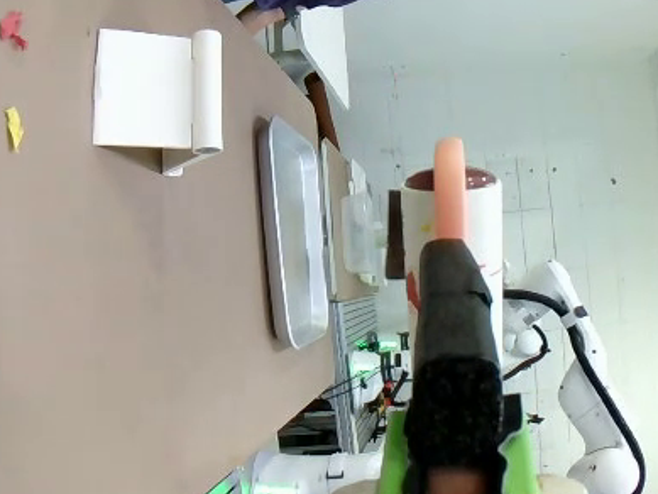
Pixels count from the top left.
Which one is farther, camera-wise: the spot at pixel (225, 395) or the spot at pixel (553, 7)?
spot at pixel (553, 7)
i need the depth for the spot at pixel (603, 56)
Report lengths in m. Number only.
3.62
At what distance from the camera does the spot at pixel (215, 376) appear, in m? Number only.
0.68
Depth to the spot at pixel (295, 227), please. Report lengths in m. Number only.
1.07
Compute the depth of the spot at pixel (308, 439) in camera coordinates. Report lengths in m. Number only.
2.35
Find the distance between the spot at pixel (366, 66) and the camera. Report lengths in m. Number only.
4.09
